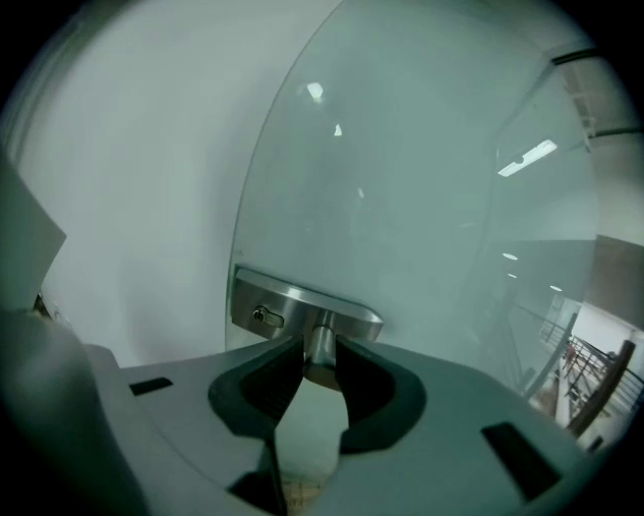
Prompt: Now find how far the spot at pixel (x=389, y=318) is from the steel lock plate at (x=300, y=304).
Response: About 11 centimetres.

